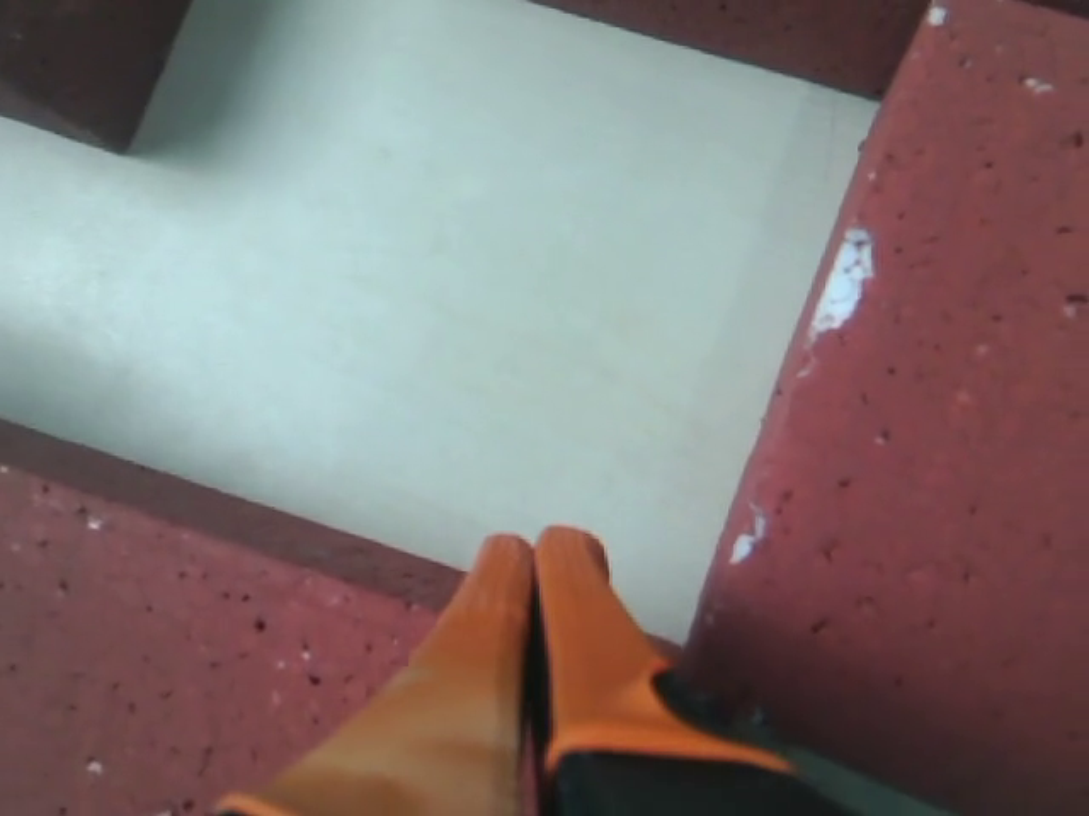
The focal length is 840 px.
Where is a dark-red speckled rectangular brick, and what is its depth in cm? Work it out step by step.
Position in the image: (894, 604)
Edges: (886, 102), (886, 779)
Apparent size = 779 − 102 = 677 px
Physical size ≈ 10.1 cm
Depth = focal length × physical size / apparent size = 840 × 10.1 / 677 = 12.5 cm
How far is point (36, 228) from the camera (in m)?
0.206
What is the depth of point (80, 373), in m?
0.199
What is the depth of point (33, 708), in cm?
13.8
